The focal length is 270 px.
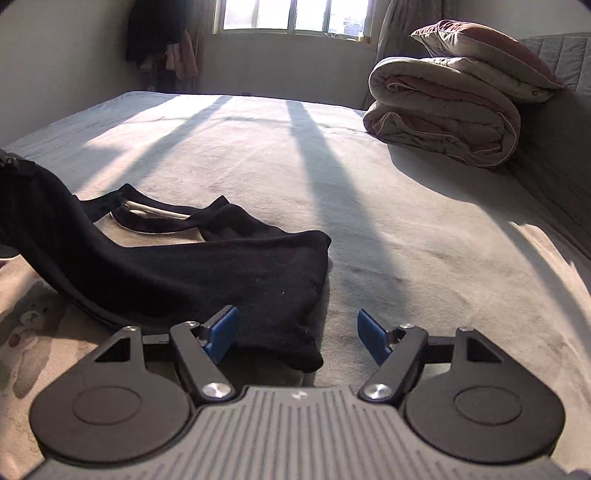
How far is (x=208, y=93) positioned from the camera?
2.102m

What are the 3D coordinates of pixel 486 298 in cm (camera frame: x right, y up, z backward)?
(20.2, -5.7, -23.9)

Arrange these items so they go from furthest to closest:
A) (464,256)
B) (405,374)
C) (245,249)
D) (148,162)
(148,162) > (464,256) > (245,249) > (405,374)

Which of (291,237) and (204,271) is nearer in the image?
(204,271)

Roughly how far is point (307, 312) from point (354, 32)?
245.4cm

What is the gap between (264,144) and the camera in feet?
1.838

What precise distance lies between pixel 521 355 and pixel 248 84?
245.4 centimetres

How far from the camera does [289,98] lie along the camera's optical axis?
2067mm

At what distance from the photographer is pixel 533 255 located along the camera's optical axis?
0.306 metres

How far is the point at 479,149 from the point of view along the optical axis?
2.125 ft

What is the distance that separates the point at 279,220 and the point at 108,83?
91.81 inches

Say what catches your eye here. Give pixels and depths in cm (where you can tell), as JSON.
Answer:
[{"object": "black garment", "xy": [207, 266], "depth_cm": 21.7}, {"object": "rolled quilt", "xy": [443, 114], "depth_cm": 64.6}, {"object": "grey bedspread", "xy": [369, 184], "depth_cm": 43.4}, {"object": "window", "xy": [291, 14]}, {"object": "pillow", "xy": [487, 48], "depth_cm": 47.4}]

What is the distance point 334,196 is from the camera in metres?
0.383

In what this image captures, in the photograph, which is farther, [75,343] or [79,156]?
[79,156]

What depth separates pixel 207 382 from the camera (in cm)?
6.1

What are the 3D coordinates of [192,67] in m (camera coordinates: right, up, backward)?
(-0.883, 1.511, -1.871)

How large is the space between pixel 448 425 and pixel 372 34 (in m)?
2.393

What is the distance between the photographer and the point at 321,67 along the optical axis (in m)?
1.879
